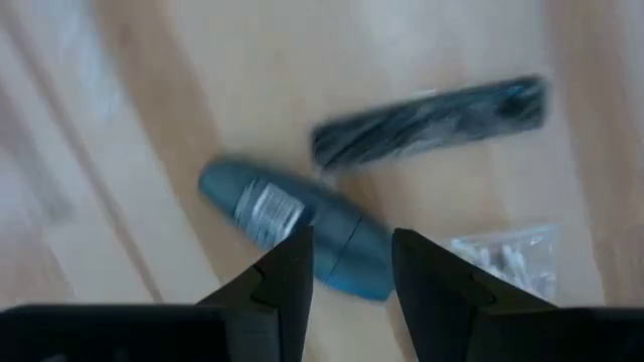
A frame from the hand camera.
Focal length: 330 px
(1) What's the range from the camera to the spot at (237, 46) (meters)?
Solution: 0.173 meters
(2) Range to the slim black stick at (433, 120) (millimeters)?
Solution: 175 millimeters
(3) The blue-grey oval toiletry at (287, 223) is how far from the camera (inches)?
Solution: 6.2 inches
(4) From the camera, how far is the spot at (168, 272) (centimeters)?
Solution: 20.2 centimeters
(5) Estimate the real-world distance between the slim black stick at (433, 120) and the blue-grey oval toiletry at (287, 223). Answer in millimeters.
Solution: 95 millimeters
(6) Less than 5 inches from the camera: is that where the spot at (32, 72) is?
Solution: Nope
